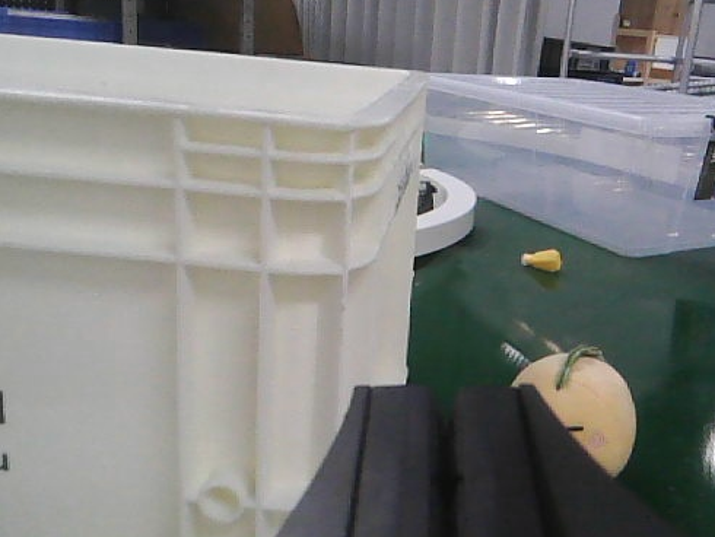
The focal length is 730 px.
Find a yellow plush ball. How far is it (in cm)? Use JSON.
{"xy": [585, 393], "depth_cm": 39.9}
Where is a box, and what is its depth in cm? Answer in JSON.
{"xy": [197, 218], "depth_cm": 24.4}
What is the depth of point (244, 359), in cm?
26.0
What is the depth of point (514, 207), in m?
1.081
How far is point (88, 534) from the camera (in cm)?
28.0
